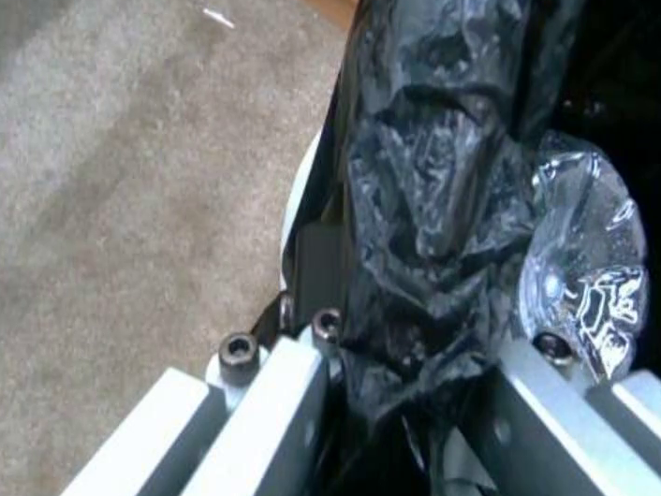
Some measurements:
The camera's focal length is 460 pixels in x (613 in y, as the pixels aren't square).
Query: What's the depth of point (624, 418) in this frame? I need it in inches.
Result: 3 inches
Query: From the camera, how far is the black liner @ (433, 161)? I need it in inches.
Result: 3 inches
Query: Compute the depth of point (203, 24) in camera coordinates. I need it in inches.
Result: 27 inches
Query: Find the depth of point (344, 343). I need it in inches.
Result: 4 inches
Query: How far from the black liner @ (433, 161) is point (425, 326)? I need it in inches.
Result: 1 inch
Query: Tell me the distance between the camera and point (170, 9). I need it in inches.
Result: 26 inches
